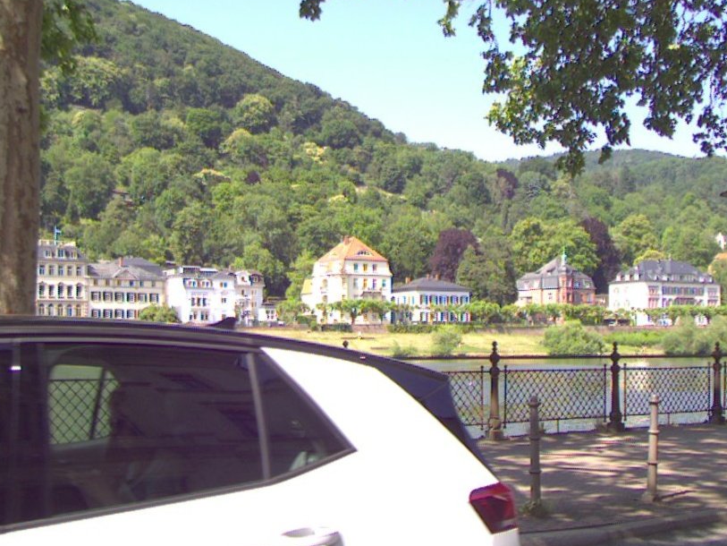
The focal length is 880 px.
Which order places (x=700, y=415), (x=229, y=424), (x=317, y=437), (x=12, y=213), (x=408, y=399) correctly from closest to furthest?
(x=408, y=399)
(x=317, y=437)
(x=229, y=424)
(x=12, y=213)
(x=700, y=415)

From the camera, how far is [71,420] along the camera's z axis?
7.80 ft

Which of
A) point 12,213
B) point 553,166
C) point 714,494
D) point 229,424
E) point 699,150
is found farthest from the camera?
point 699,150

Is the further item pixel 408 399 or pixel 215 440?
pixel 215 440

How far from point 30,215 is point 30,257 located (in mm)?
324

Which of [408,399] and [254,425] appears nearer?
[408,399]

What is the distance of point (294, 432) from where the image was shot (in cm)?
324

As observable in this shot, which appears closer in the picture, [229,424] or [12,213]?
[229,424]

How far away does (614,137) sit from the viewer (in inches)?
673

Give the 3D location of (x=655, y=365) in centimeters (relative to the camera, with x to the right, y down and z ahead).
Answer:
(456, 143, 1445)

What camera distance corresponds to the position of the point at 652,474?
350 inches

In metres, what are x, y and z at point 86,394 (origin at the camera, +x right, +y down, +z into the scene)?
(-0.81, 0.34, 2.46)

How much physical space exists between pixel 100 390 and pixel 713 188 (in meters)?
14.6

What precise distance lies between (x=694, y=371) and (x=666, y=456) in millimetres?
5285

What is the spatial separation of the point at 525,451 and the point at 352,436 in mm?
579

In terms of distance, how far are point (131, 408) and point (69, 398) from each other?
201 millimetres

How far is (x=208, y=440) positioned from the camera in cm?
331

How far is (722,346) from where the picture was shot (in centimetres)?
1546

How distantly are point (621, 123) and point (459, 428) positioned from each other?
1312cm

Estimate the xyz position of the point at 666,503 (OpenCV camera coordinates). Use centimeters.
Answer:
(246, 183, 745)

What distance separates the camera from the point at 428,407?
9.17ft

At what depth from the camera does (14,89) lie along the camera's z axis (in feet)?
21.8

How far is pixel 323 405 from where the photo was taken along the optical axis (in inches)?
121
